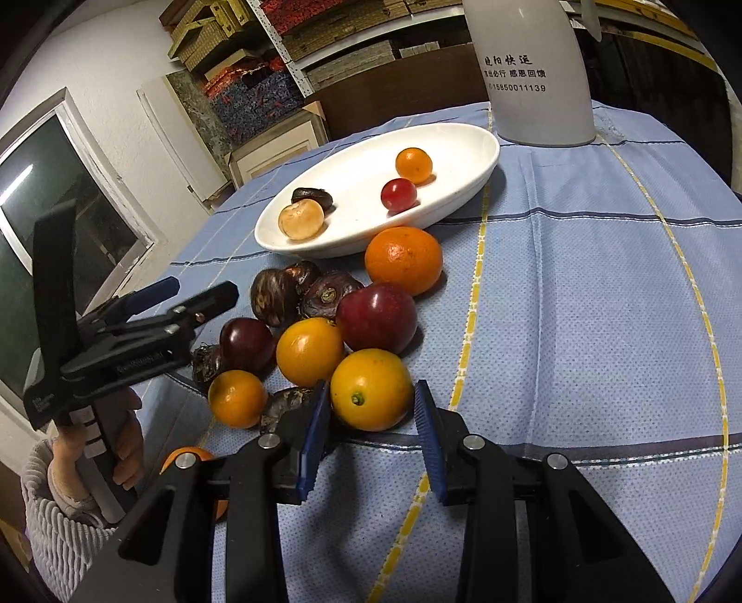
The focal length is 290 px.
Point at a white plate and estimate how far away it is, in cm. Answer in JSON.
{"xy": [464, 151], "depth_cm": 25.3}
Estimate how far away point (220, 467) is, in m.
0.07
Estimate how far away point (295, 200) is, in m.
0.27
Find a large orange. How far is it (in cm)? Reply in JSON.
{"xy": [238, 396], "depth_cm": 13.9}
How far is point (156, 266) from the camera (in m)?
1.09
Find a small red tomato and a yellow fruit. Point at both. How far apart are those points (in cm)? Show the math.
Small red tomato: pixel (398, 193), depth: about 20.9 cm
Yellow fruit: pixel (310, 350), depth: about 13.9 cm
Offset across the image: about 12.4 cm
Depth offset = 20.9 - 13.9 = 7.0 cm
Distance = sqrt(offset across the image^2 + depth offset^2) = sqrt(12.4^2 + 7.0^2) = 14.2 cm
